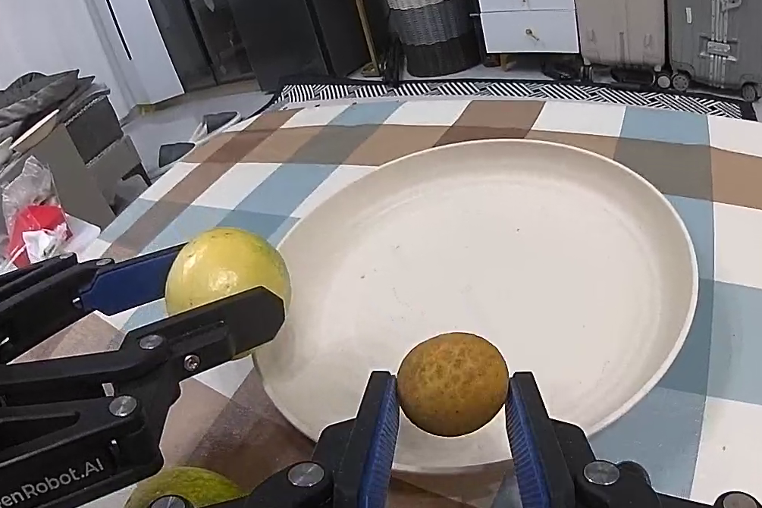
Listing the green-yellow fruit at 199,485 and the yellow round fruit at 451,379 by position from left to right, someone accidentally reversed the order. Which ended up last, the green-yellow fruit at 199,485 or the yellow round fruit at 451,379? The green-yellow fruit.
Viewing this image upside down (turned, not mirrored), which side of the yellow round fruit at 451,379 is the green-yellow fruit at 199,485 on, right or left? Right.
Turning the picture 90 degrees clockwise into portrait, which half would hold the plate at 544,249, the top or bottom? Bottom.
